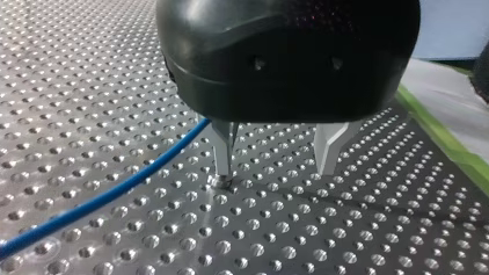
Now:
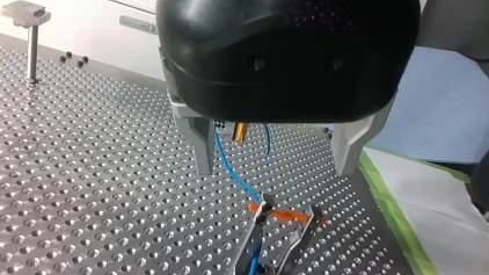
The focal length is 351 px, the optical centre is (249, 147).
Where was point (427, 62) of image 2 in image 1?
out of view
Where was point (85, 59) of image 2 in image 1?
out of view
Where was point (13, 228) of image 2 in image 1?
[21, 74]
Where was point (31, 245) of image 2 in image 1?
[41, 85]
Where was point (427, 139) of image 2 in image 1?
[427, 41]
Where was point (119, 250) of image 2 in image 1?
[128, 93]
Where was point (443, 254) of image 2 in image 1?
[447, 118]
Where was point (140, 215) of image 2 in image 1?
[145, 74]
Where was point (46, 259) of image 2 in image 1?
[58, 95]
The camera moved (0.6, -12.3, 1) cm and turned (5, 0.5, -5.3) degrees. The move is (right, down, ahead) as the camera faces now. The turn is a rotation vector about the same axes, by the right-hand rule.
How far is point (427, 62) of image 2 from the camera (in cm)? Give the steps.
Match in image 1: out of view, so can't triangulate
Depth ≈ 110.7 cm
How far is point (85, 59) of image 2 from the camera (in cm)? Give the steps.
Match in image 1: out of view, so can't triangulate
Depth ≈ 65.1 cm
